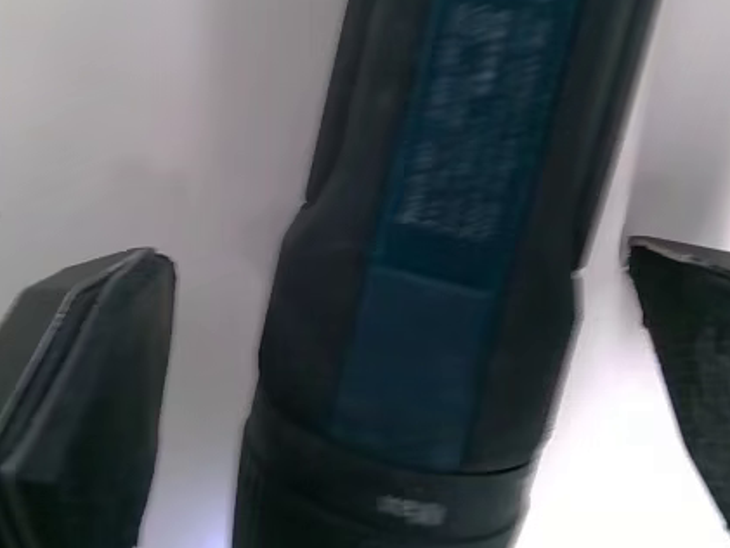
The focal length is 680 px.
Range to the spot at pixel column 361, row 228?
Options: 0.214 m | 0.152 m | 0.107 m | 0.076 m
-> 0.076 m
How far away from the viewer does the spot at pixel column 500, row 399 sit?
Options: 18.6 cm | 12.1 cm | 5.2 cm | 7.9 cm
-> 7.9 cm
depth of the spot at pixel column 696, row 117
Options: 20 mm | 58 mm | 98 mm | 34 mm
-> 98 mm
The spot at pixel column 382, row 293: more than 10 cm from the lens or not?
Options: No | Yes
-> No
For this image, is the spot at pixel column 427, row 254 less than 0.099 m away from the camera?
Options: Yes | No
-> Yes
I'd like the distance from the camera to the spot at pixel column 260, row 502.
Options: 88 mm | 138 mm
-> 88 mm
